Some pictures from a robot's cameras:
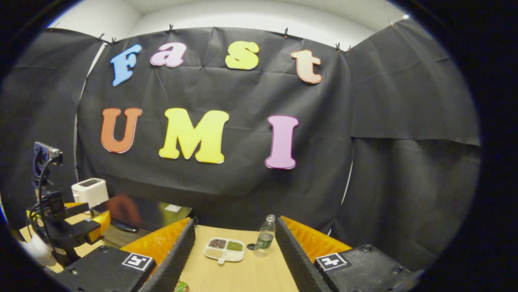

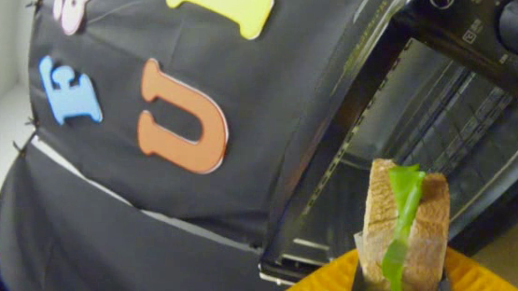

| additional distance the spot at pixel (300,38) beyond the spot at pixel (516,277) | 16.1 inches |
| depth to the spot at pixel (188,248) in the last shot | 35.3 inches |
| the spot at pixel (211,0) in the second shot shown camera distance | 23.7 inches |
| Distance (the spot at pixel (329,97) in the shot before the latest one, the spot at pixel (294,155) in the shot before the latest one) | 17.6 inches |
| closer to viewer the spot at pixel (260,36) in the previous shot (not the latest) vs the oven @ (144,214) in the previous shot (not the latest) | the oven @ (144,214) in the previous shot (not the latest) |
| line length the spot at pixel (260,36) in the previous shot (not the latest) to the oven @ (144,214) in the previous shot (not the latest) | 48.4 inches |
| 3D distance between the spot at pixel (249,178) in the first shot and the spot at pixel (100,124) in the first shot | 40.3 inches |
